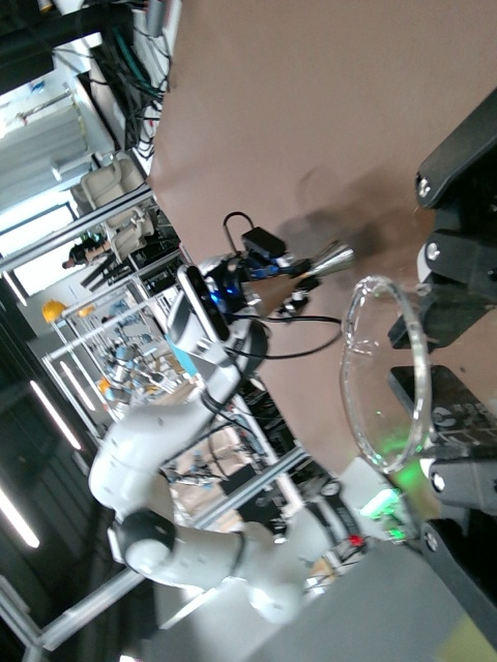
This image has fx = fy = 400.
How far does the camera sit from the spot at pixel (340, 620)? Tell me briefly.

Roughly 156.1 cm.

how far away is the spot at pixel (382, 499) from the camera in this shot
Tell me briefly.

Somewhere near 89.5 cm.

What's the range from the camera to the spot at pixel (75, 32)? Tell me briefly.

Depth: 76.6 cm.

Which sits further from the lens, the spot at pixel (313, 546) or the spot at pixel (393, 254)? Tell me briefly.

The spot at pixel (313, 546), I'd say.

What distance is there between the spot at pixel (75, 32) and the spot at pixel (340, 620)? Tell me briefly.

It's about 201.6 cm.

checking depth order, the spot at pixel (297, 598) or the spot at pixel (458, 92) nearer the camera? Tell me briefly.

That would be the spot at pixel (458, 92).

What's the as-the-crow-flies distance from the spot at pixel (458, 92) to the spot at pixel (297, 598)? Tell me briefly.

Looks like 90.3 cm.

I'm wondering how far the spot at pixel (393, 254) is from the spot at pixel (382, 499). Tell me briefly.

Estimated: 63.7 cm.

